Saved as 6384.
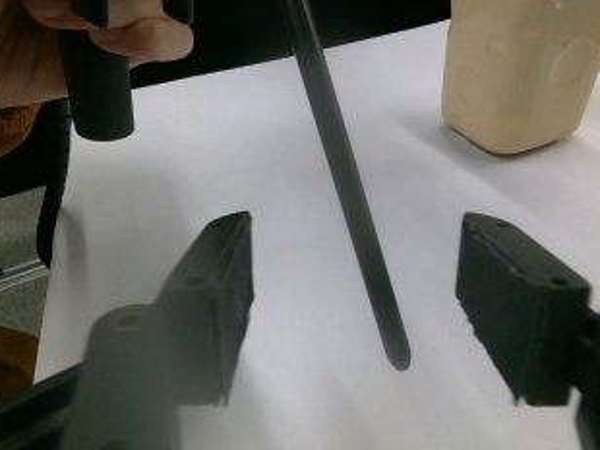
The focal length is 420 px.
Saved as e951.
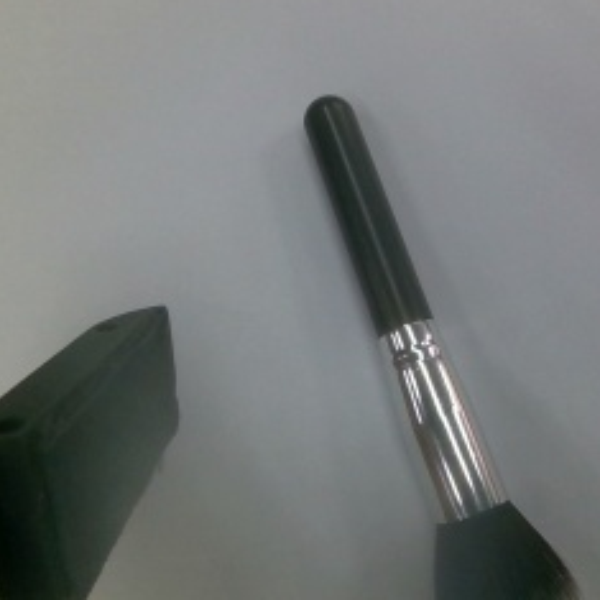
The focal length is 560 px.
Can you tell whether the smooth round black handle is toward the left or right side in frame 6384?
left
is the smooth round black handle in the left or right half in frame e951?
right
